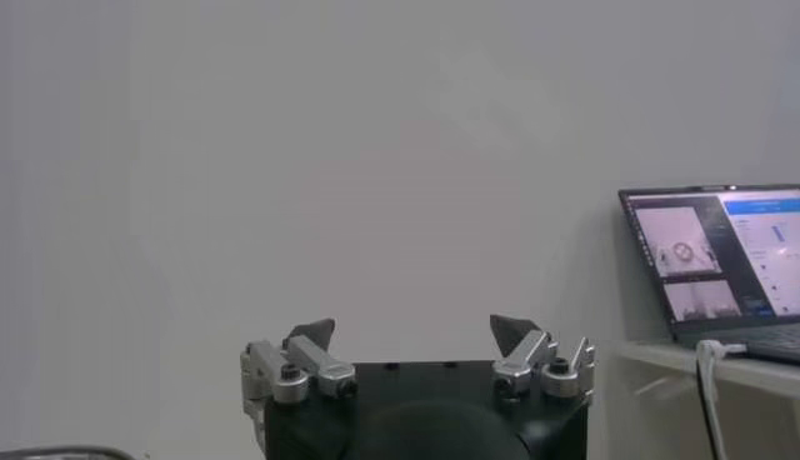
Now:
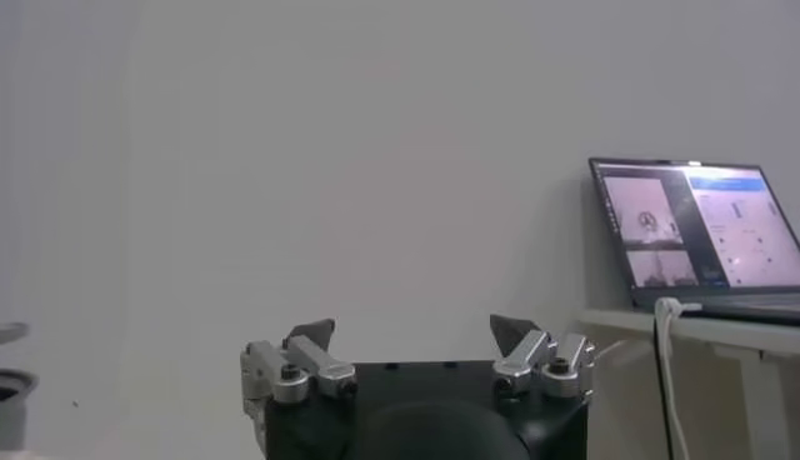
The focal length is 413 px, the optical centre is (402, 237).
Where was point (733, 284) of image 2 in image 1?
[779, 313]
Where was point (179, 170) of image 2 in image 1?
[227, 231]
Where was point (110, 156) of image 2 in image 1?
[166, 223]
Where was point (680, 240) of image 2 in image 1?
[719, 269]
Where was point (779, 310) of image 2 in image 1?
out of view
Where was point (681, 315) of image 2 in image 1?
[725, 357]
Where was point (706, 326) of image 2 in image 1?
[751, 373]
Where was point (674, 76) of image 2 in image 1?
[702, 100]
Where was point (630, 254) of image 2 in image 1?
[667, 287]
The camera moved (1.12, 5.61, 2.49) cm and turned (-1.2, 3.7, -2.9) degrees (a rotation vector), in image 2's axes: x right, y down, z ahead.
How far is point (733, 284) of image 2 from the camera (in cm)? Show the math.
Match in image 1: (779, 313)
Lens distortion: small
Corrected for the turn = (779, 313) rotated by (1.2, -3.7, 2.9) degrees = (728, 317)
Disparity in y = 317 − 284 = 33 px
Pixels from centre = 317 − 237 = 80 px
Depth = (focal length × move down − pixels from centre × move ahead) / disparity = (413 × 5.61 − 80 × 2.49) / 33 = (2316.93 − 199.2) / 33 = 2117.73 / 33 = 64.2 cm
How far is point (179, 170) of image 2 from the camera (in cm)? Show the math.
Match in image 1: (227, 231)
Lens distortion: small
Corrected for the turn = (227, 231) rotated by (1.2, -3.7, 2.9) degrees = (195, 212)
Disparity in y = 212 − 170 = 42 px
Pixels from centre = 212 − 237 = -25 px
Depth = (focal length × move down − pixels from centre × move ahead) / disparity = (413 × 5.61 − (-25) × 2.49) / 42 = (2316.93 − (-62.25)) / 42 = 2379.18 / 42 = 56.6 cm
